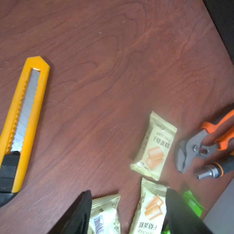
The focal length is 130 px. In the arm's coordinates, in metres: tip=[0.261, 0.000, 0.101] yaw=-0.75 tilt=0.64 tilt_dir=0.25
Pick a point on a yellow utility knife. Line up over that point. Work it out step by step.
Yellow utility knife: at (12, 132)
Going straight down, the gripper lands at: (105, 163)
Offset right in the picture ≈ -0.099 m
Offset up in the picture ≈ 0.042 m
Picture right, in the arm's axes = (cos(yaw), sin(yaw)) = (cos(-0.75), sin(-0.75)) = (0.732, -0.682)
Picture up, in the arm's axes = (-sin(yaw), cos(yaw)) = (0.682, 0.732)
Move = offset right × picture right + offset up × picture up = -0.099 × (0.732, -0.682) + 0.042 × (0.682, 0.732) = (-0.044, 0.098) m
New position = tip + move = (0.261, 0.000) + (-0.044, 0.098) = (0.217, 0.098) m
Length of the move = √((-0.044)² + 0.098²) = 0.107 m
Lined up to begin with (within 0.02 m)? 0.107 ≥ 0.02, so no
